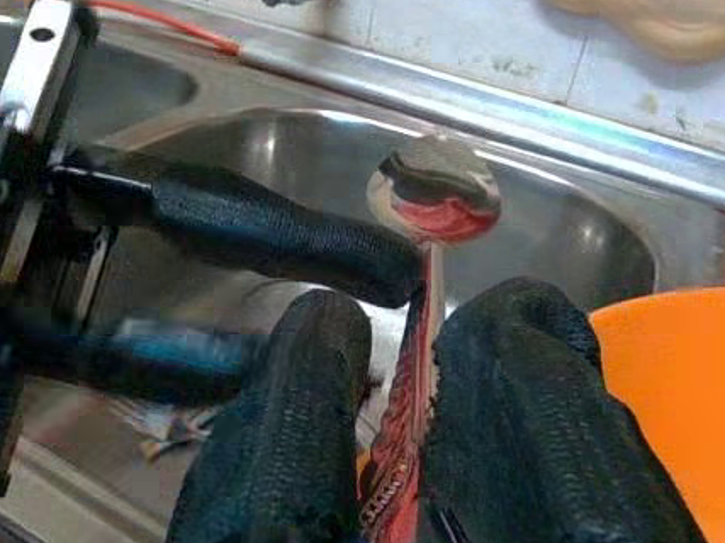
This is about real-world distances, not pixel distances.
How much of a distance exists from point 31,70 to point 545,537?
0.534 feet

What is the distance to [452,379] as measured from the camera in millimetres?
93

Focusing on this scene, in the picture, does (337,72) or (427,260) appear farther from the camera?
(337,72)

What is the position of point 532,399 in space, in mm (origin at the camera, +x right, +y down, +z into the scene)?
(18, 13, 72)

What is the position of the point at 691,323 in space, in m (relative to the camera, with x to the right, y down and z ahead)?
(0.118, 0.018, 0.248)

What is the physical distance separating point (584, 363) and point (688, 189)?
470mm

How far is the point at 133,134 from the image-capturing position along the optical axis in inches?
18.99

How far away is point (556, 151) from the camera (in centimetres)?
52.7

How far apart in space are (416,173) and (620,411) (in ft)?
0.371

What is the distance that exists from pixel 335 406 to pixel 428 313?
2.77 inches

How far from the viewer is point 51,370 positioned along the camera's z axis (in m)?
0.157

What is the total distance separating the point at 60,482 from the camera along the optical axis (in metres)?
0.231

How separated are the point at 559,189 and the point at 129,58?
1.366ft

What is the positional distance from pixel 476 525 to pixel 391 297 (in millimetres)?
80

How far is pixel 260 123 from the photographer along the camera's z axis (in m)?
0.543

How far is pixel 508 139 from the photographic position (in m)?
0.539

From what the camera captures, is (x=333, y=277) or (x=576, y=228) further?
(x=576, y=228)

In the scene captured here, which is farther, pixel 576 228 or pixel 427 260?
pixel 576 228

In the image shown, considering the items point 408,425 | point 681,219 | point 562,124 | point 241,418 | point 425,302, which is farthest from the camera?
point 562,124

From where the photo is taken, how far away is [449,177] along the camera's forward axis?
17.9cm

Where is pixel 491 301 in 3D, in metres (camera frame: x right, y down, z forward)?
(0.018, 0.004, 0.096)

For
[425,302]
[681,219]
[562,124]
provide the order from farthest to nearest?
1. [562,124]
2. [681,219]
3. [425,302]

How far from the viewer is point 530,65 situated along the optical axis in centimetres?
55.2
